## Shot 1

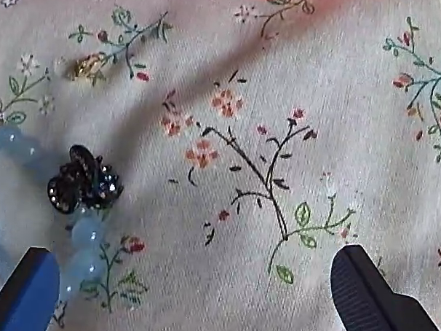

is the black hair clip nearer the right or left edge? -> Left.
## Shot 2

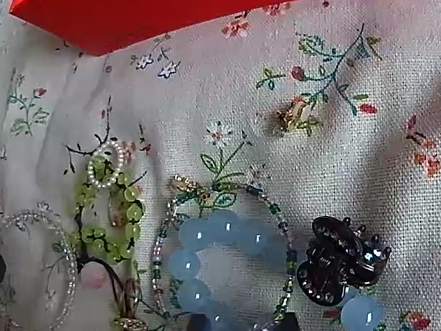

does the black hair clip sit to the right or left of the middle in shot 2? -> Right.
